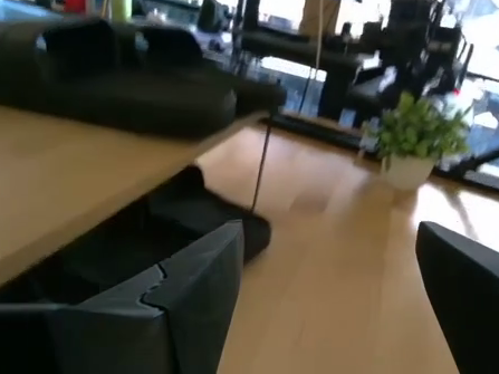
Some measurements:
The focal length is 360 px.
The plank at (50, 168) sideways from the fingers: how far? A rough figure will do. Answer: Best guess: 0.15 meters left.
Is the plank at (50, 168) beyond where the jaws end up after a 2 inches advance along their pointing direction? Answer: yes
